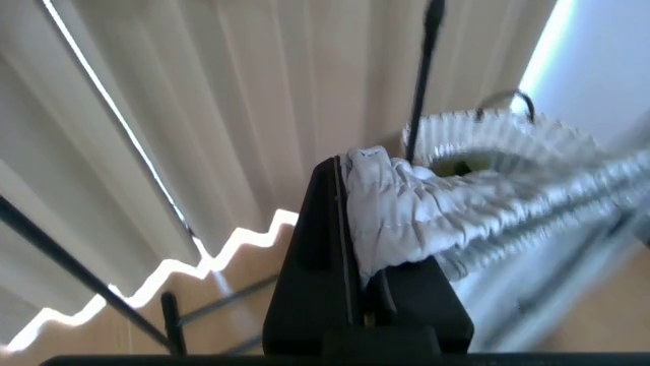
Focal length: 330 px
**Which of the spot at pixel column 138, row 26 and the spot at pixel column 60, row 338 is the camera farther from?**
the spot at pixel column 60, row 338

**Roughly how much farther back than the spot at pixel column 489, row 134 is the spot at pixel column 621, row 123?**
17.9 cm

